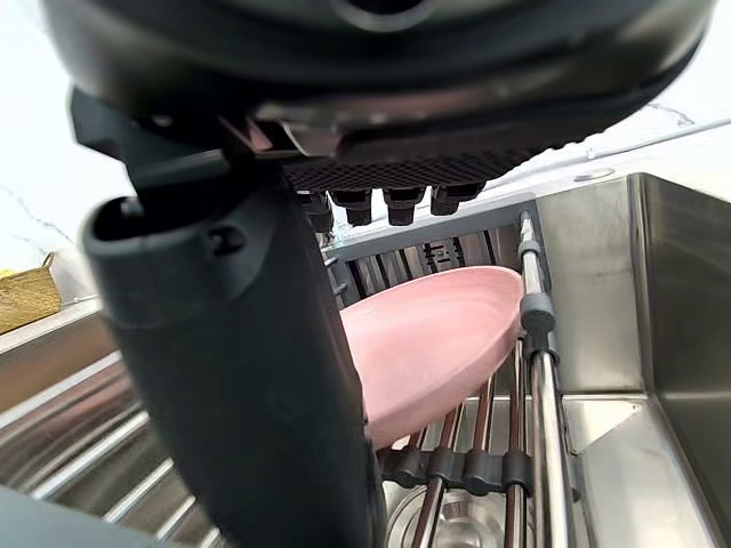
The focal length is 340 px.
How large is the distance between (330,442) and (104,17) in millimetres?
71

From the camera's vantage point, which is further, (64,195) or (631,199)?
(64,195)

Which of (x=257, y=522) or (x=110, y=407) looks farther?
(x=110, y=407)

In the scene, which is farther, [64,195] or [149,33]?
[64,195]

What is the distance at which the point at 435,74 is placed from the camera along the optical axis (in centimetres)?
4.5

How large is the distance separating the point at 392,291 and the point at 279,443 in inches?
9.89

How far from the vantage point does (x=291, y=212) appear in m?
0.06

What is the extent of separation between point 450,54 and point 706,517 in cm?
33.4

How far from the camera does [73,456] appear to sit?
0.19 metres

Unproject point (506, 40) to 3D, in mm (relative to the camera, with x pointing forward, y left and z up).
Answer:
(42, -16, 29)

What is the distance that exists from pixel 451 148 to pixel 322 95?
26 millimetres

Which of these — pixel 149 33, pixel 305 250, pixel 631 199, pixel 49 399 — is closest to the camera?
pixel 149 33

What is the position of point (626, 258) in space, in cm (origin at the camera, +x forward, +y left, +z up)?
(28.5, -20.7, 1.6)

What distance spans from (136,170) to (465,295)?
0.24 metres

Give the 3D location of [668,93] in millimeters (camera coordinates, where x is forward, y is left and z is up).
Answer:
(346, -297, 187)

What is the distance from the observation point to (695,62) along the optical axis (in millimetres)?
331

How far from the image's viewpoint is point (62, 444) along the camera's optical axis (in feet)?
0.63

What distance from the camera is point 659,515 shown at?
237mm

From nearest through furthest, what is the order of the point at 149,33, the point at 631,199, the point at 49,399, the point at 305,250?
the point at 149,33, the point at 305,250, the point at 49,399, the point at 631,199

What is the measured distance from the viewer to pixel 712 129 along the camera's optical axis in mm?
336

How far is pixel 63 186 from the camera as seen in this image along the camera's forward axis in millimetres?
653

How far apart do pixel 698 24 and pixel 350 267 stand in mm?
344

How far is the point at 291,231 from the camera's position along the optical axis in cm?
6.0
